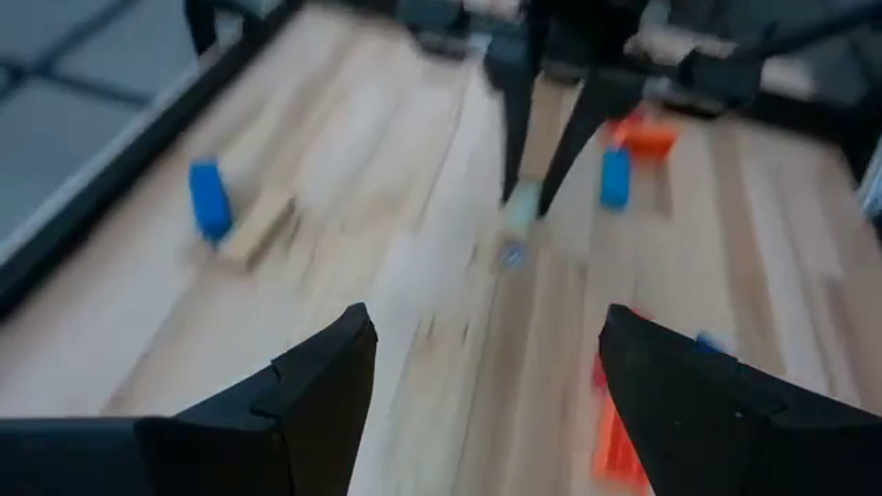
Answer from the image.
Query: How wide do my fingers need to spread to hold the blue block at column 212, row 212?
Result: 2.5 centimetres
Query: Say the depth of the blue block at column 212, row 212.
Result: 34.4 centimetres
